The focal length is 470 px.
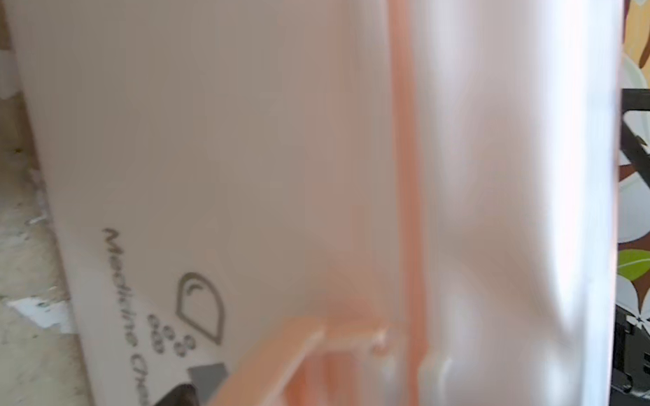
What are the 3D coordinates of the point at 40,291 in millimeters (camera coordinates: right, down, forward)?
(-83, 24, 172)

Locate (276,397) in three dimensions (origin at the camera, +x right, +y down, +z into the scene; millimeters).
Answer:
(-6, 28, 81)

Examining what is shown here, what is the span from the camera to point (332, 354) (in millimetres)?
88

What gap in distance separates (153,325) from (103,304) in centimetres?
2.4

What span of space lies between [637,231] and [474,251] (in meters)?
0.667

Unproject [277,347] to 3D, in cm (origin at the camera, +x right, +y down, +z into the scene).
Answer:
(-0.7, 2.2, 8.5)

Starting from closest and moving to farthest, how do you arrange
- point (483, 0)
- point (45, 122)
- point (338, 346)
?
point (483, 0), point (338, 346), point (45, 122)

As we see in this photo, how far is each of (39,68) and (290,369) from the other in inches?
4.44

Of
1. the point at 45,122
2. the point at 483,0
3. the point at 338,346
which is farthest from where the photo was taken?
the point at 45,122

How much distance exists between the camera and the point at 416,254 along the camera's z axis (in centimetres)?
8.4

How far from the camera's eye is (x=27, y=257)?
0.167 meters

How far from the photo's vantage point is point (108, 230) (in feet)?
0.480

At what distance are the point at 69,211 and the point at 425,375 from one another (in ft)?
0.384

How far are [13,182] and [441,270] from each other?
0.134 m

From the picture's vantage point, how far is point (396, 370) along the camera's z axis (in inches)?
3.48

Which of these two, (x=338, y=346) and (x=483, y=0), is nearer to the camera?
(x=483, y=0)

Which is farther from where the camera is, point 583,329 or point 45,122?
point 45,122

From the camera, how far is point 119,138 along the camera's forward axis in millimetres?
131

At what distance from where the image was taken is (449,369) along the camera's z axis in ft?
0.287

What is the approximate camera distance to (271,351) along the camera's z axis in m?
0.084

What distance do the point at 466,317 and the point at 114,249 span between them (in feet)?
0.337

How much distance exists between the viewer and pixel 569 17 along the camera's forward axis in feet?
0.216
